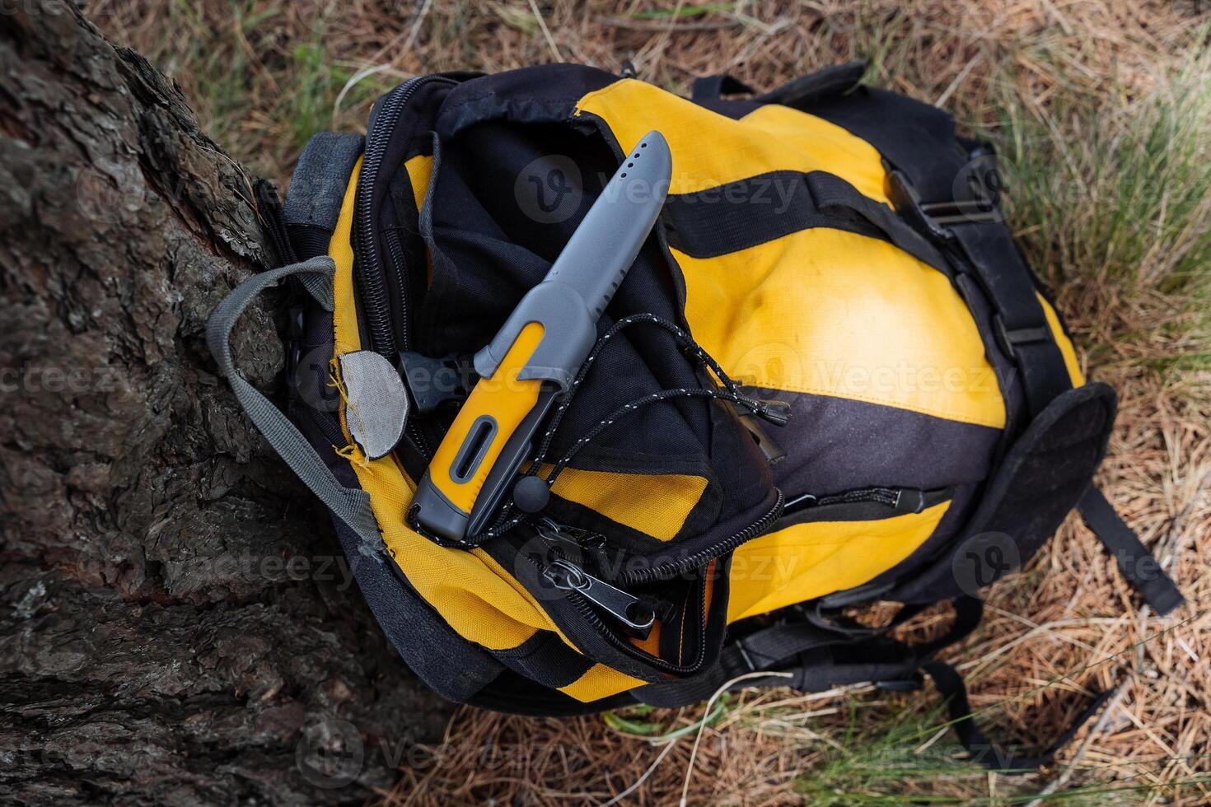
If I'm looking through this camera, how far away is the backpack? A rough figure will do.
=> Around 50 cm.
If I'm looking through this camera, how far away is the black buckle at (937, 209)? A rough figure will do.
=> Around 66 cm.
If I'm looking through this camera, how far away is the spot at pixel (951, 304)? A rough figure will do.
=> Around 62 cm.
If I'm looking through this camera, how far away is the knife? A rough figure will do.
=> Around 48 cm.
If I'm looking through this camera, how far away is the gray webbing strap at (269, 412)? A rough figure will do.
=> Around 46 cm.
